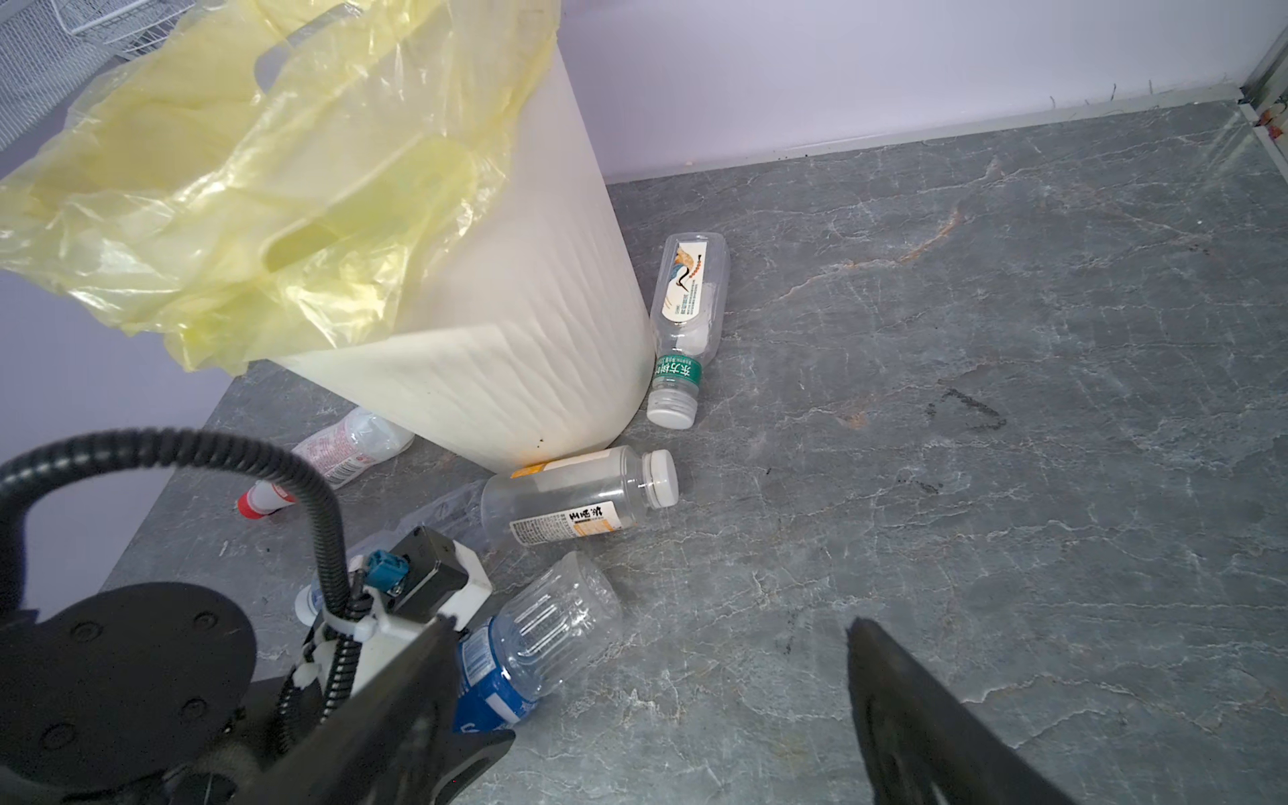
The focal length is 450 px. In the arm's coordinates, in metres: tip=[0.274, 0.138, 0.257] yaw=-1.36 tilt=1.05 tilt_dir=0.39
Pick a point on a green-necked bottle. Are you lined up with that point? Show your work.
Green-necked bottle: at (686, 314)
Spot straight below the gripper: (759, 674)
Offset right in the picture ≈ -0.022 m
Offset up in the picture ≈ 0.241 m
Picture right, in the arm's axes = (cos(yaw), sin(yaw)) = (cos(-1.36), sin(-1.36)) = (0.209, -0.978)
Picture up, in the arm's axes = (-sin(yaw), cos(yaw)) = (0.978, 0.209)
Move = offset right × picture right + offset up × picture up = -0.022 × (0.209, -0.978) + 0.241 × (0.978, 0.209) = (0.231, 0.072) m
Goal = tip + move = (0.274, 0.138) + (0.231, 0.072) = (0.505, 0.210) m
Distance to move = √(0.231² + 0.072²) = 0.242 m
Lined up (within 0.02 m)? 0.242 ≥ 0.02, so no
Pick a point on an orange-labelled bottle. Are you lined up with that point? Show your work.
Orange-labelled bottle: at (571, 502)
Spot straight below the gripper: (759, 674)
Offset right in the picture ≈ -0.117 m
Offset up in the picture ≈ 0.102 m
Picture right, in the arm's axes = (cos(yaw), sin(yaw)) = (cos(-1.36), sin(-1.36)) = (0.209, -0.978)
Picture up, in the arm's axes = (-sin(yaw), cos(yaw)) = (0.978, 0.209)
Move = offset right × picture right + offset up × picture up = -0.117 × (0.209, -0.978) + 0.102 × (0.978, 0.209) = (0.075, 0.136) m
Goal = tip + move = (0.274, 0.138) + (0.075, 0.136) = (0.349, 0.274) m
Distance to move = √(0.075² + 0.136²) = 0.155 m
Lined up (within 0.02 m)? 0.155 ≥ 0.02, so no
